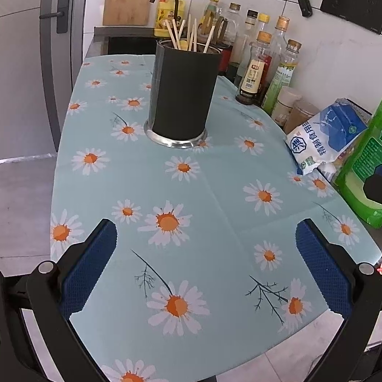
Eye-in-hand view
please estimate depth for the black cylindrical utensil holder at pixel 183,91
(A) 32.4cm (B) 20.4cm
(A)

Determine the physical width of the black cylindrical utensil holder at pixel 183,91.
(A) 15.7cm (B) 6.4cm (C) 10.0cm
(C)

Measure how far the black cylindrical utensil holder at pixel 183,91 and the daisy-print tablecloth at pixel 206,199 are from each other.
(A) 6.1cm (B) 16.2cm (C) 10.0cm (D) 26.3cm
(B)

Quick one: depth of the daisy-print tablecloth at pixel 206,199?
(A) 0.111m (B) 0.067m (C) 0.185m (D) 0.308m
(D)

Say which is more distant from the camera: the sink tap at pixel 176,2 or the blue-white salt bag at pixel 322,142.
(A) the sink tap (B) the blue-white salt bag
(A)

